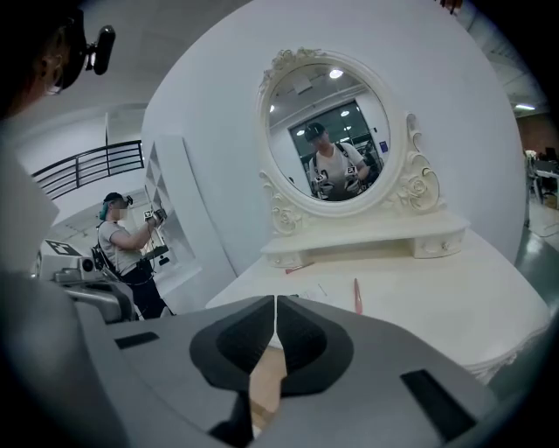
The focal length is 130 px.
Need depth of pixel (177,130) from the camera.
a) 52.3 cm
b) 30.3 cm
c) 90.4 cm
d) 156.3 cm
c
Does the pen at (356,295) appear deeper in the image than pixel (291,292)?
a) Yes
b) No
b
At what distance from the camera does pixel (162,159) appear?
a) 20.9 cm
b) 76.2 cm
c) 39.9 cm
b
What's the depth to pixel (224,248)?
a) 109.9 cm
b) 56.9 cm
a
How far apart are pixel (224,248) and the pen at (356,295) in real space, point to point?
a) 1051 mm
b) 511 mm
a
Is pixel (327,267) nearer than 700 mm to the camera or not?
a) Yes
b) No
a
